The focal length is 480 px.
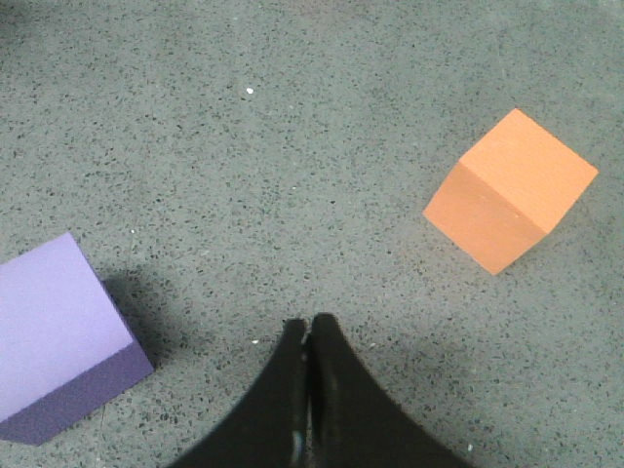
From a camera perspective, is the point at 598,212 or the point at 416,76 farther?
the point at 416,76

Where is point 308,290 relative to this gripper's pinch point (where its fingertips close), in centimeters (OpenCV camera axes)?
(-0.3, 0.8, 16.4)

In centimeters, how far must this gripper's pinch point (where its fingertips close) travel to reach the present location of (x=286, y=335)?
1.9

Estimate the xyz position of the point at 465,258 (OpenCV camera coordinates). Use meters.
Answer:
(0.099, 0.023, 0.306)

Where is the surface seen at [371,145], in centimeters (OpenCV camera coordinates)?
(4.4, -5.4, 33.7)

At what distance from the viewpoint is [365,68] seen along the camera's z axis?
0.370m

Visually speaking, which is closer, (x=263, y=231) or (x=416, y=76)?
(x=263, y=231)

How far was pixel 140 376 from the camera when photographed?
24.1 centimetres

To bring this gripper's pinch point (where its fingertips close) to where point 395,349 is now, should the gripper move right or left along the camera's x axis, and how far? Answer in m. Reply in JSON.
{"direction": "right", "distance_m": 0.046}

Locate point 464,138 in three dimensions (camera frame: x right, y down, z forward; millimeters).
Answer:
(114, -61, 352)

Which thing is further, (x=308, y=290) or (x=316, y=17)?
(x=316, y=17)

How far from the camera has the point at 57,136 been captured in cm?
30.4

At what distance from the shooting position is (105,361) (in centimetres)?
19.5

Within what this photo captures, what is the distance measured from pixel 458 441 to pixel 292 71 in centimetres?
26.6

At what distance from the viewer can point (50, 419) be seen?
208 millimetres

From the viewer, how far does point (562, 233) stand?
0.326 meters

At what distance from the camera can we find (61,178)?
290 millimetres

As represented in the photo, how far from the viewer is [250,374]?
25.4cm

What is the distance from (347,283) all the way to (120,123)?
18.0 cm

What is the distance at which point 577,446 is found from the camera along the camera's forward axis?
0.861 ft

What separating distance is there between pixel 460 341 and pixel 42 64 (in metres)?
0.324

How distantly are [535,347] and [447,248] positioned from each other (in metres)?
0.076

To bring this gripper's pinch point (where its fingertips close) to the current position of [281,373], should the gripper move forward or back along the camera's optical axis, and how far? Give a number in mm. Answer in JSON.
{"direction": "back", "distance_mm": 31}

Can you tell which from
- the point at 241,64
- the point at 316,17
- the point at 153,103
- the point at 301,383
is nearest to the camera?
the point at 301,383

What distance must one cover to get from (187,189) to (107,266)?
6.5cm

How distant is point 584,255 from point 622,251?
30 millimetres

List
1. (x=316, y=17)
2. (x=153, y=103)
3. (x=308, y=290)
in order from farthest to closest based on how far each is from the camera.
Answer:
(x=316, y=17) → (x=153, y=103) → (x=308, y=290)
